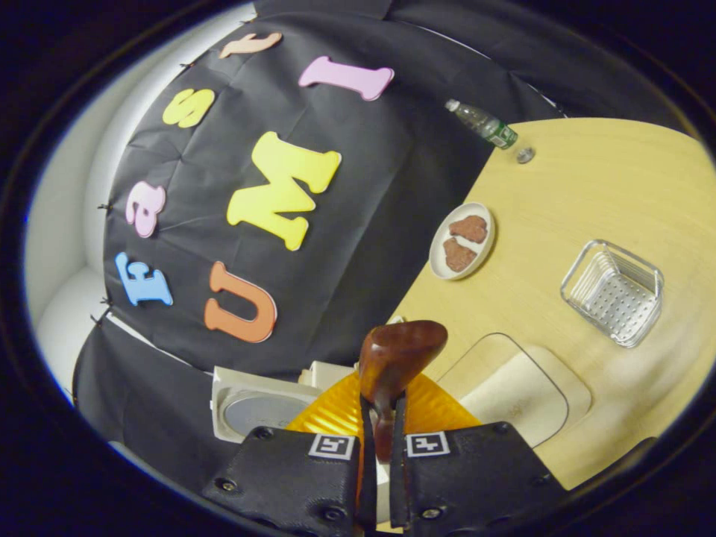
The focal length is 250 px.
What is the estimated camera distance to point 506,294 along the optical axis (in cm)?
34.2

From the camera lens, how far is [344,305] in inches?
31.53

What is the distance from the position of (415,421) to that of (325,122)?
2.553 feet

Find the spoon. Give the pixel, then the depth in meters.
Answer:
(395,354), 0.077 meters

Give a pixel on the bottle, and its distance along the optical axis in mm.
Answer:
(485,125), 337 mm

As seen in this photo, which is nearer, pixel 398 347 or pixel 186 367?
pixel 398 347

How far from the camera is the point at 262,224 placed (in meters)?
0.731

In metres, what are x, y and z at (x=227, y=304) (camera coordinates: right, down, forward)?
(-0.495, 0.151, 0.806)

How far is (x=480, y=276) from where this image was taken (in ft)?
1.390

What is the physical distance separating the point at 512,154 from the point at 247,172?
766 mm

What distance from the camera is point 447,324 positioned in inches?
18.01

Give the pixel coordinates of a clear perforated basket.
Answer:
(611,292)

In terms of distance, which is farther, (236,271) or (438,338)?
(236,271)

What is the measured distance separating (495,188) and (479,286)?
0.893 ft

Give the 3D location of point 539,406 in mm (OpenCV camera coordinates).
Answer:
(214, 190, 179)

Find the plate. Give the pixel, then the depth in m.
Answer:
(462, 240), 0.518 m

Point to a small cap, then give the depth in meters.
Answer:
(525, 154), 0.354 meters

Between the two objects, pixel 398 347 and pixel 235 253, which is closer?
pixel 398 347

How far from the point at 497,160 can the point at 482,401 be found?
1.994 ft

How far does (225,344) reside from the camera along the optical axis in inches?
31.65

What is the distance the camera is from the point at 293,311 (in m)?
0.810

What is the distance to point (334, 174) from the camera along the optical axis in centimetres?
65.9
